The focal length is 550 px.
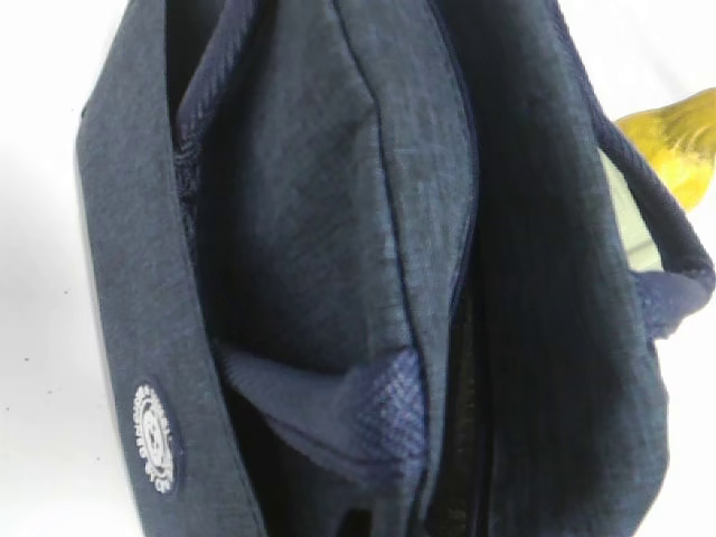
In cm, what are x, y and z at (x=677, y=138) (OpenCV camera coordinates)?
(16.8, -5.9, 29.2)

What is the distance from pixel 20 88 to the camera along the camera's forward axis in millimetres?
298

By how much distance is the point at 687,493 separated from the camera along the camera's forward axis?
1.215 feet

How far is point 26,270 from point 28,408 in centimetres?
6.6

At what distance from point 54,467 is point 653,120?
34.5 centimetres

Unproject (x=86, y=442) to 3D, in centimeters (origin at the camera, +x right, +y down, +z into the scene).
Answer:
(-12.5, 8.9, 25.6)

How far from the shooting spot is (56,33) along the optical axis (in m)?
0.311

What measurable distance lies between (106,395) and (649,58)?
511 mm

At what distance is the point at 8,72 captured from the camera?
298 mm

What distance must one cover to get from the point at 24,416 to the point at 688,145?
1.152 ft

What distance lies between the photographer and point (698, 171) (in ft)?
0.966

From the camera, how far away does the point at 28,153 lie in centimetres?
28.8

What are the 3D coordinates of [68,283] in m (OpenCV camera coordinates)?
(-0.144, 0.016, 0.276)

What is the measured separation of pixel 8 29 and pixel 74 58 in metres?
0.036

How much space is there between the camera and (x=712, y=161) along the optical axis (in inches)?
11.57

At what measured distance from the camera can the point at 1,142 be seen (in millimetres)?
286

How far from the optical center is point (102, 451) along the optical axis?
0.257 m

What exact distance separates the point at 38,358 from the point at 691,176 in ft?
1.117
